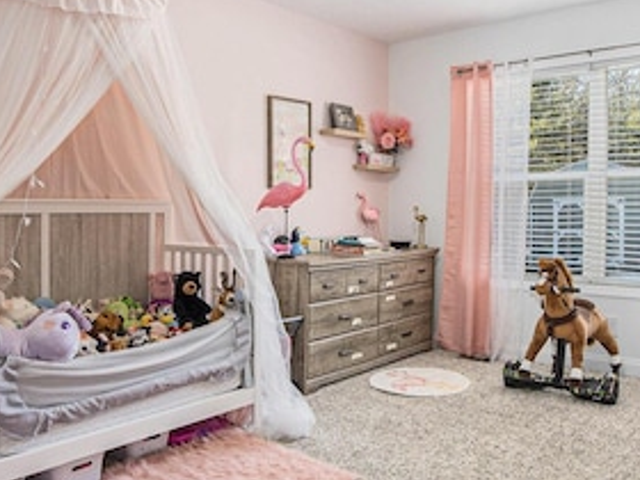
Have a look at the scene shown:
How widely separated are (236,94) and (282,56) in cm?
52

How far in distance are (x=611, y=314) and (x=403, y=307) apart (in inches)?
54.4

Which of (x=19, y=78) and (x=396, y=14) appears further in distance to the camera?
(x=396, y=14)

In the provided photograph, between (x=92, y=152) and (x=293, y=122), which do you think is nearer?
(x=92, y=152)

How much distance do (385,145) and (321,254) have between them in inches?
49.5

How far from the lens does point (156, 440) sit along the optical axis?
287cm

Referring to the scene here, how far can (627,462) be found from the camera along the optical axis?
2854mm

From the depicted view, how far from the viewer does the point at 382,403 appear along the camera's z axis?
3.64 meters

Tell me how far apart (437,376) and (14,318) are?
2617 mm

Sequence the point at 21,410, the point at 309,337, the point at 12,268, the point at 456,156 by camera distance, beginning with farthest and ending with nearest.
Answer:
the point at 456,156, the point at 309,337, the point at 12,268, the point at 21,410

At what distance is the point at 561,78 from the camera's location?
440 cm

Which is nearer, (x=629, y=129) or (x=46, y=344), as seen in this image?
(x=46, y=344)

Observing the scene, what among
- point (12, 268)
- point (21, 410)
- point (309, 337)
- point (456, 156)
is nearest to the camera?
point (21, 410)

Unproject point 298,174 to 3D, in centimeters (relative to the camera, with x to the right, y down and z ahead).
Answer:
(-15, -47, 446)

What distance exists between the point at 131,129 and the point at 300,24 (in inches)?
68.2

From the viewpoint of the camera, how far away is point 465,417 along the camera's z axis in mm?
3421

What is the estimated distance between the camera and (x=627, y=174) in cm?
417

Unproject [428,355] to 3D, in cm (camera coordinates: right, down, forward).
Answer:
(80, 84, 478)

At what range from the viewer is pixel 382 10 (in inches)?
172

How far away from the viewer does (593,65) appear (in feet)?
13.9

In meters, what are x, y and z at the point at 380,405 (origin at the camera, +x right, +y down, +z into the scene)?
(0.34, 0.91, 3.60)

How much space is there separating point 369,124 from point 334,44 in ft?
2.30

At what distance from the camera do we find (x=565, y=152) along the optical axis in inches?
174
